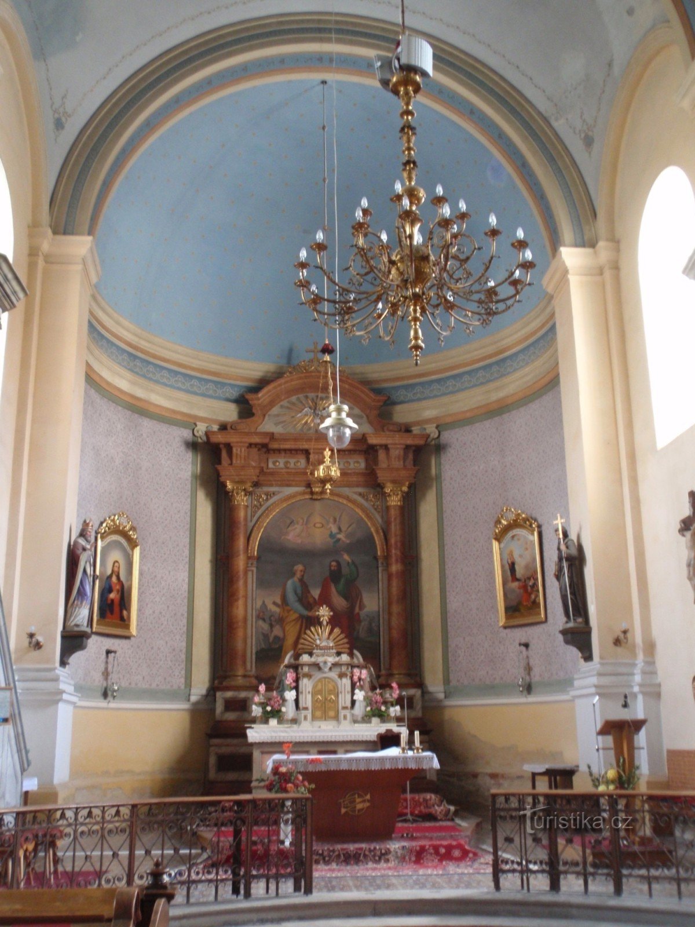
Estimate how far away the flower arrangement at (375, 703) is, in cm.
1169.5
